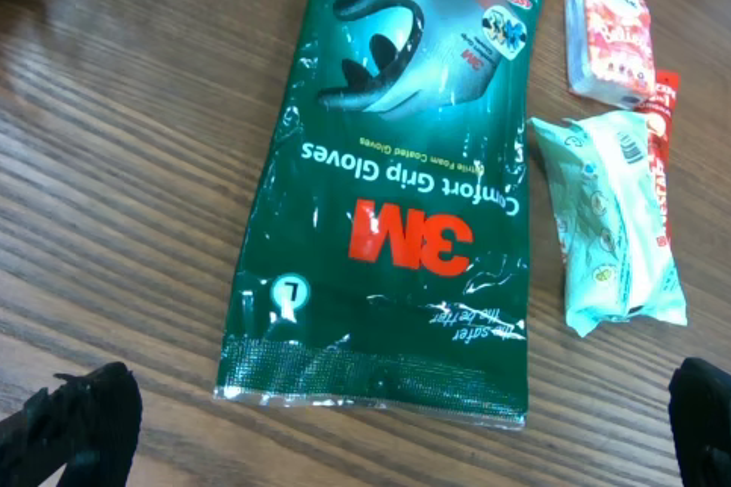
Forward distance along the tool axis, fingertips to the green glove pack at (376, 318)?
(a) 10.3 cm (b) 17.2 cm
a
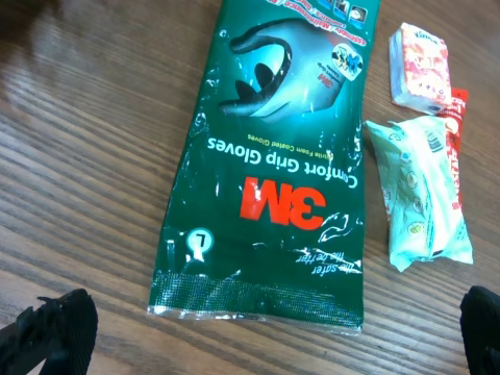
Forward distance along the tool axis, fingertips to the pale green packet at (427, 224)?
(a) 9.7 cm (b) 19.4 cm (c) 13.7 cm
c
